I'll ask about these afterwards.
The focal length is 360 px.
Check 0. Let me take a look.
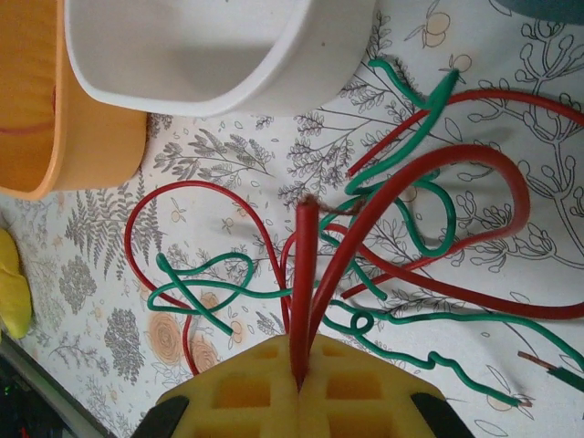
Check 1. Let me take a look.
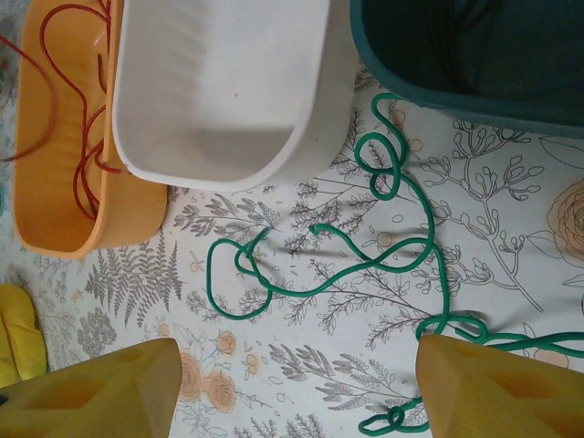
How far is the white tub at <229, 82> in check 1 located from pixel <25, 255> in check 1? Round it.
Approx. 0.40 metres
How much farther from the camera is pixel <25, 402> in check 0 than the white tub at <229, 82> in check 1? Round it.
0.13 metres
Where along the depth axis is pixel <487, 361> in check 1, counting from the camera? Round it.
Approx. 0.07 metres
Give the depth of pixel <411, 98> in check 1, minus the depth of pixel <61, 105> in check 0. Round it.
-0.06 metres
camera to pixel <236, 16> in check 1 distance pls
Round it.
Approx. 0.27 metres
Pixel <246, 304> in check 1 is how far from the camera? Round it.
Approx. 0.26 metres
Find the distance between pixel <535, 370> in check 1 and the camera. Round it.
Approx. 0.07 metres
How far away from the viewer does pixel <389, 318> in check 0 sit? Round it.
Approx. 0.16 metres
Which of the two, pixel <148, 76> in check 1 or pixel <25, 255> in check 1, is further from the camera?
Pixel <25, 255> in check 1
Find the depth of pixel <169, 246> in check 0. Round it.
Approx. 0.25 metres
